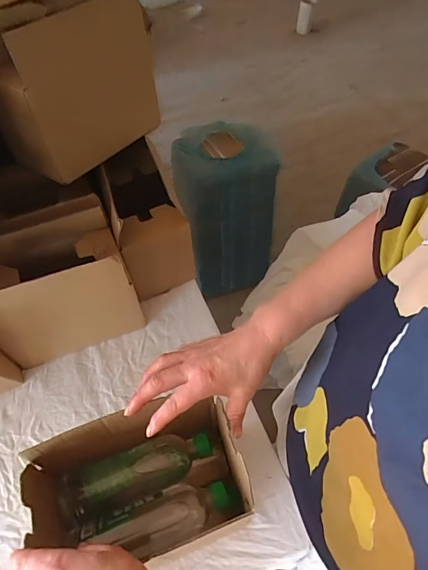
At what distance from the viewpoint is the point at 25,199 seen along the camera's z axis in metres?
0.731

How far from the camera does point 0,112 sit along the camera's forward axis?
2.000ft

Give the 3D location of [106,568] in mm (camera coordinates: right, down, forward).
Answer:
(-85, 226, 308)

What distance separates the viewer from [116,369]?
27.77 inches

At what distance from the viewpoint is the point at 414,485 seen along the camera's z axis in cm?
23.3

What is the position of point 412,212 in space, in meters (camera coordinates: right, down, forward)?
(0.177, -0.065, 0.346)

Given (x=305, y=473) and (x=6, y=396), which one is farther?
(x=6, y=396)

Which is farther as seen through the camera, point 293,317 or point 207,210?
point 207,210

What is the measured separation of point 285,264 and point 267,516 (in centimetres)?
65.6

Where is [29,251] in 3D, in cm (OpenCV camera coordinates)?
(-30.9, -5.6, 64.9)

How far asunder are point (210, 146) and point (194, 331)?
0.760 metres

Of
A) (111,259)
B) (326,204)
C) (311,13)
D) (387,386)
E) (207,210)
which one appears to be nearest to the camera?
(387,386)

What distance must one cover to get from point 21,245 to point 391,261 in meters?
0.553

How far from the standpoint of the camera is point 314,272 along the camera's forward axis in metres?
0.412

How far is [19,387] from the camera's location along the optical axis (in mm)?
690

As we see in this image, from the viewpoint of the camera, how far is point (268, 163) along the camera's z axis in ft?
3.933

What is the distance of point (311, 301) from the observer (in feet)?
1.309

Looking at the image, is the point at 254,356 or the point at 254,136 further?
the point at 254,136

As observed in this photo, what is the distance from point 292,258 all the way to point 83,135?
60.4cm

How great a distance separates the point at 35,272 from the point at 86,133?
0.302 m

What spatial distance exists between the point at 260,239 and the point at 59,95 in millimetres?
920

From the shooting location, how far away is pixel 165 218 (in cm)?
67.9

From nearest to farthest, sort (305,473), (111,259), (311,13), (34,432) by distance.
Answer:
(305,473), (111,259), (34,432), (311,13)
